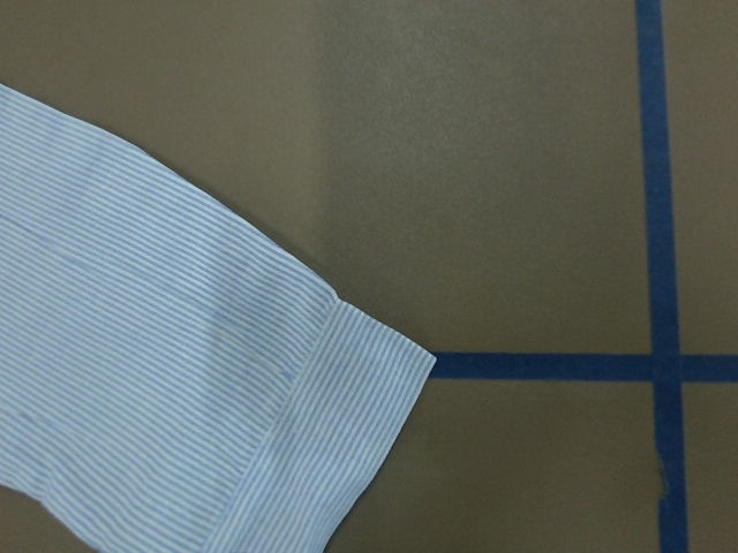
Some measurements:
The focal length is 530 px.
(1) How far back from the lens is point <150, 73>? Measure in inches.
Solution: 8.9 inches
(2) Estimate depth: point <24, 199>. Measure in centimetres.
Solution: 22.5 centimetres
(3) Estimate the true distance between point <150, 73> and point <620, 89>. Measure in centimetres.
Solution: 19.3 centimetres
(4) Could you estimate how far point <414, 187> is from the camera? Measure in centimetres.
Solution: 21.2 centimetres
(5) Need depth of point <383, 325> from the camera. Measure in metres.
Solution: 0.202 metres
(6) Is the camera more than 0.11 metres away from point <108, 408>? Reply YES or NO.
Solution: YES
